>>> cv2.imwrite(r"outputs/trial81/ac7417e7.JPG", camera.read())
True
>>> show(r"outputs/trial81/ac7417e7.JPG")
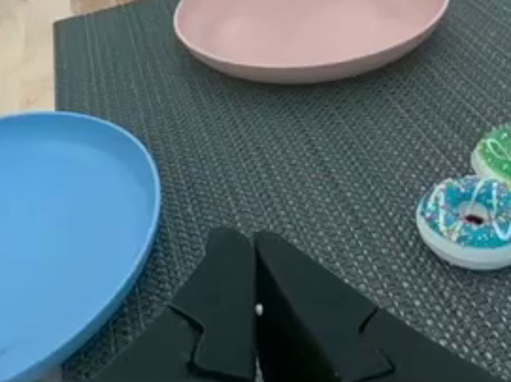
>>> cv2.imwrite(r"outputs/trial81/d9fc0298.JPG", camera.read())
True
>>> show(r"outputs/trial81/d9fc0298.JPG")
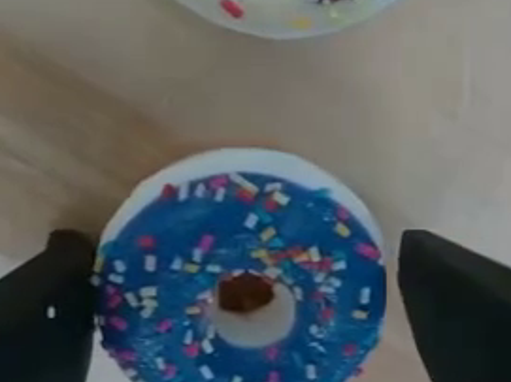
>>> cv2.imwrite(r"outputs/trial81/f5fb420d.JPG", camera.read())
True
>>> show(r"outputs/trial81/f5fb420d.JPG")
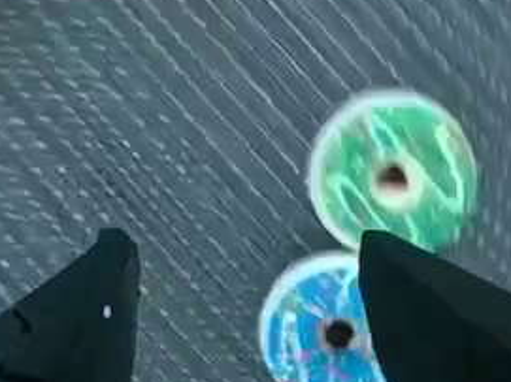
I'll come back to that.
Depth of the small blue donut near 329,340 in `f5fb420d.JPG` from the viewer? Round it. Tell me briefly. About 18 cm.
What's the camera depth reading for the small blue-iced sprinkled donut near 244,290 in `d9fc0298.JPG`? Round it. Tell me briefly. 10 cm from the camera.
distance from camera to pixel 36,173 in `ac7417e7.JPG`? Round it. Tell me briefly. Around 35 cm.
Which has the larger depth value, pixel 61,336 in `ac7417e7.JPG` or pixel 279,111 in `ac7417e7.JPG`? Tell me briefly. Pixel 279,111 in `ac7417e7.JPG`, it's more distant.
